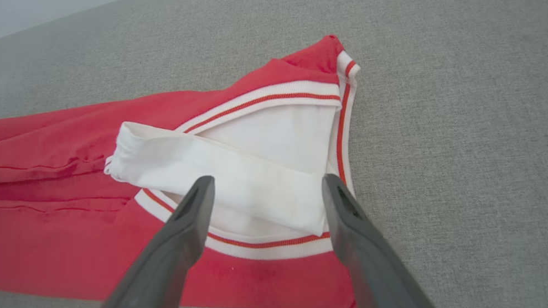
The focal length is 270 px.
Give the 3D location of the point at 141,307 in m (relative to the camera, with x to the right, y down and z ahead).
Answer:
(-0.030, 0.035, 0.059)

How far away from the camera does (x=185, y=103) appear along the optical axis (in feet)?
0.712

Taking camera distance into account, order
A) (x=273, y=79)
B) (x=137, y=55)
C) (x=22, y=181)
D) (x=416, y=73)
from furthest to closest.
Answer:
(x=137, y=55)
(x=22, y=181)
(x=416, y=73)
(x=273, y=79)

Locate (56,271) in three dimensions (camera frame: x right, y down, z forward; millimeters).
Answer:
(-162, 87, 191)

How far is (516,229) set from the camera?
148 millimetres

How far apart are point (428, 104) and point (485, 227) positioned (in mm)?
90

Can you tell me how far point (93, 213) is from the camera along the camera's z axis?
7.85 inches

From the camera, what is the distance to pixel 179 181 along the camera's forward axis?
6.57 inches

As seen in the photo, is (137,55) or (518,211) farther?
(137,55)

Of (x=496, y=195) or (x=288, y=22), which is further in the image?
(x=288, y=22)

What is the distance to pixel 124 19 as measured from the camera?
1.157 ft

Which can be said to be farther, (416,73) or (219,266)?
(416,73)

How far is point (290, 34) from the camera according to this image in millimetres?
257

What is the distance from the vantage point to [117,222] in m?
0.190

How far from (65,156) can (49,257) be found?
0.264 ft

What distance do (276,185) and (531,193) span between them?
0.154 meters

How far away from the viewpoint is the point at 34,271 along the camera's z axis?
19.4cm

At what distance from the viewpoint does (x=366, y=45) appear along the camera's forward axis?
230 mm

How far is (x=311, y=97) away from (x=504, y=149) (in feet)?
0.423

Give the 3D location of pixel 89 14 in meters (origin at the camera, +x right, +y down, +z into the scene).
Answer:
(-0.264, -0.200, 0.393)

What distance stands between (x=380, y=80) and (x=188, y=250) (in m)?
0.189

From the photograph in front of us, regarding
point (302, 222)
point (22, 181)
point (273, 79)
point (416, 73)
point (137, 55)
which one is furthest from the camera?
point (137, 55)

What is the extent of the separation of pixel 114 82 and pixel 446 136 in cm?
30.2
